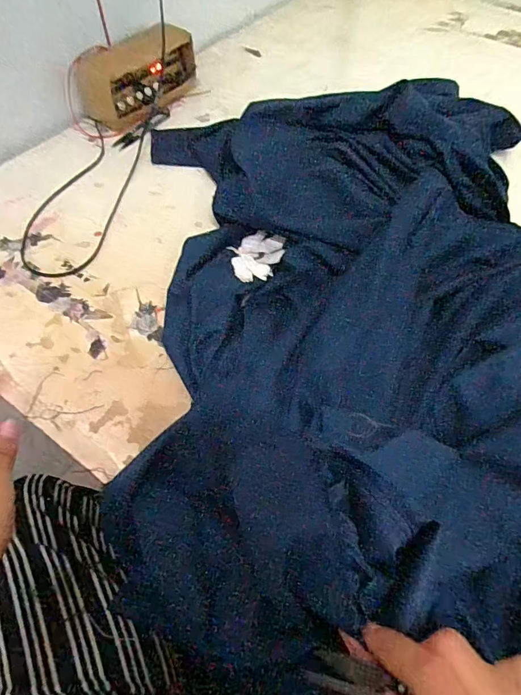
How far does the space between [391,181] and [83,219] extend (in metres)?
0.379

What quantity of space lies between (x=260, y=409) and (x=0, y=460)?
0.670 feet

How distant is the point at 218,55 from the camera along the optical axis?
0.760 m

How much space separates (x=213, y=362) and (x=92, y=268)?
0.202m

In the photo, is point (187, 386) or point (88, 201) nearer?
point (187, 386)

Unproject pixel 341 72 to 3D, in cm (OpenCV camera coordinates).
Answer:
(14.2, -47.8, 73.7)

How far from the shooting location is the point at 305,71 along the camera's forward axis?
739 millimetres

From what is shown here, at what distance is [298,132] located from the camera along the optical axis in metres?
0.562

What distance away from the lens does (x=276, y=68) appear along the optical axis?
740mm

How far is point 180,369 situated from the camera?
1.352ft

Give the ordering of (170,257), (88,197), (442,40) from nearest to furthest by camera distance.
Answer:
(170,257) → (88,197) → (442,40)

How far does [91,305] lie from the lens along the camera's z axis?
0.461 metres

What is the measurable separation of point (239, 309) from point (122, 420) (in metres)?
0.157

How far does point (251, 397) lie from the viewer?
38.9cm

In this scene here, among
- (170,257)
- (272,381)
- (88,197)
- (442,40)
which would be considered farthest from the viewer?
(442,40)

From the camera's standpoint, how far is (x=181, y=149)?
23.04 inches

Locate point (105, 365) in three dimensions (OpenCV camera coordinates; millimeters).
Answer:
(-155, 18, 424)

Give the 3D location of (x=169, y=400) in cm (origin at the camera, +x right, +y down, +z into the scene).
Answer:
(-8.6, 5.0, 40.1)

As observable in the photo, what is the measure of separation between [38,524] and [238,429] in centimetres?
33.8

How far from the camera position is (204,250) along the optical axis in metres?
0.487

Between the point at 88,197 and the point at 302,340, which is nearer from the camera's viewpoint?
the point at 302,340

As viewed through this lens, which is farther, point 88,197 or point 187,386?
point 88,197

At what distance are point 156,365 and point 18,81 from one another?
1.508ft
